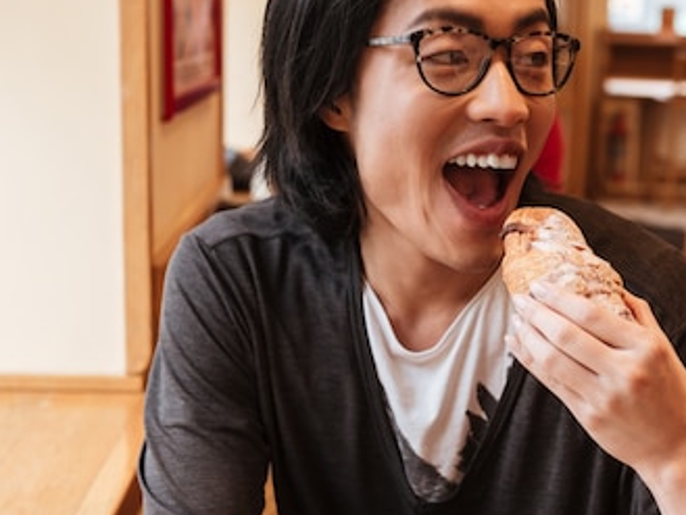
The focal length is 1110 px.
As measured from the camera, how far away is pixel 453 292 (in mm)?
1357

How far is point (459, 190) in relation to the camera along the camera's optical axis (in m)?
1.30

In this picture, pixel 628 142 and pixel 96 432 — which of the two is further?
pixel 628 142

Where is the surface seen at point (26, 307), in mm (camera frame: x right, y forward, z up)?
(-583, 2101, -93)

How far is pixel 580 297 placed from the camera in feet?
3.23

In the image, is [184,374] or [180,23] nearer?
[184,374]

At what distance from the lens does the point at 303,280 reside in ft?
4.47

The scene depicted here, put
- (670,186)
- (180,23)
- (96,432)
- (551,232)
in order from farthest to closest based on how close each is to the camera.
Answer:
(670,186)
(180,23)
(96,432)
(551,232)

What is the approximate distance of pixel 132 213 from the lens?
6.76 feet

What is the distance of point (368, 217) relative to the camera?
1390 mm

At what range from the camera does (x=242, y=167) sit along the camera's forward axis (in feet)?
11.6

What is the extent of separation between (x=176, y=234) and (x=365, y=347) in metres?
1.14

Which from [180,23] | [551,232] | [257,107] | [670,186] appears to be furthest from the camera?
[670,186]

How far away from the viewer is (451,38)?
1194 millimetres

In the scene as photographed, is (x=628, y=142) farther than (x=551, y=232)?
Yes

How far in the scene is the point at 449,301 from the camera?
1359mm

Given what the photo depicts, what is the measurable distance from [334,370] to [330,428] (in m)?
0.07

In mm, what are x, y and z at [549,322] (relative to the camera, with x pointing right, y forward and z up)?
(180, 962, -56)

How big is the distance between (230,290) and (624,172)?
313 inches

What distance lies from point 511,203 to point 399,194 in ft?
0.44

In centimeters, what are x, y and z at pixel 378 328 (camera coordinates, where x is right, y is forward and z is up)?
(4, 133, -9)

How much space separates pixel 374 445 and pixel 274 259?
0.26m

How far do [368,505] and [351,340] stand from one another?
0.20 meters
